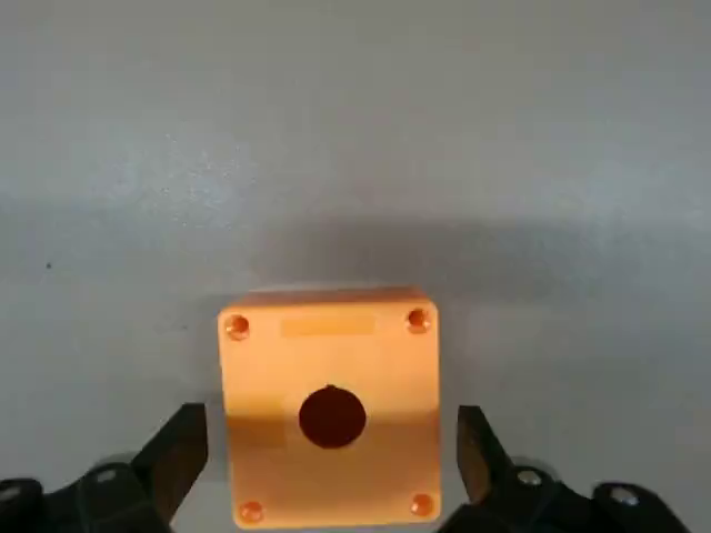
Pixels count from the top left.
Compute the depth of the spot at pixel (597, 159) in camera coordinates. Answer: 0.164 m
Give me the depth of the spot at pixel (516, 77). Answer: 0.160 m
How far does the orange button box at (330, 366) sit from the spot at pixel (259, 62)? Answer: 0.113 m
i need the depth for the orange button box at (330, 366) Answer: 0.141 m
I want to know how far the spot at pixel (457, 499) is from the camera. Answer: 0.179 m
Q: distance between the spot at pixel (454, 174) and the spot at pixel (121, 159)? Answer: 0.126 m
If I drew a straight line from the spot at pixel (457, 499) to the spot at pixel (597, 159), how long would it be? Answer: 0.148 m
